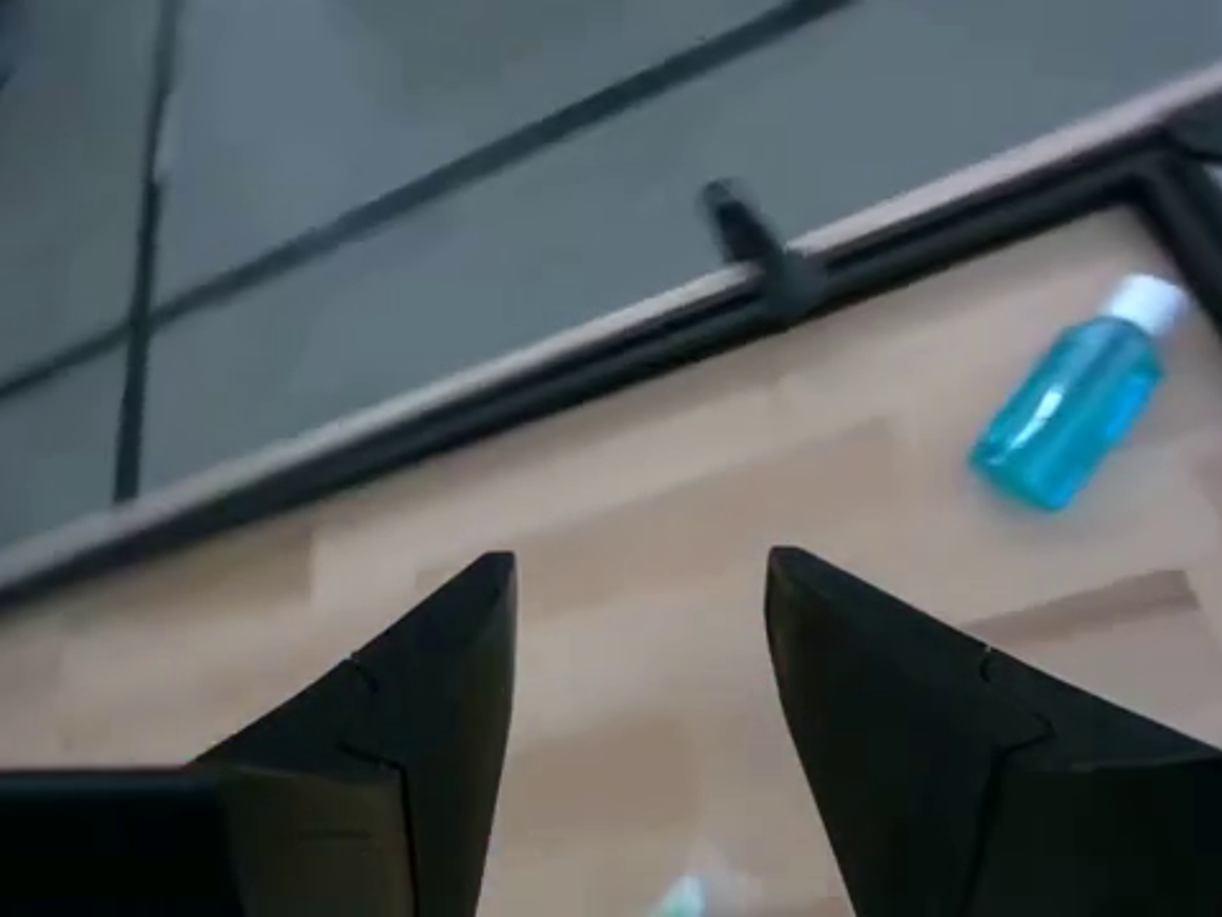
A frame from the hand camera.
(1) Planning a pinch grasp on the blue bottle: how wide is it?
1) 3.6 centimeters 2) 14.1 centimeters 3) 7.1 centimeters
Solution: 1
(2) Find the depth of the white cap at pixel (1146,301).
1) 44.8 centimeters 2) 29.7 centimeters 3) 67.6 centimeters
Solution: 2
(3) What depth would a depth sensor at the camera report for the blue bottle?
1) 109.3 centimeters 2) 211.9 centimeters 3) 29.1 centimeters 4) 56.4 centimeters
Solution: 3
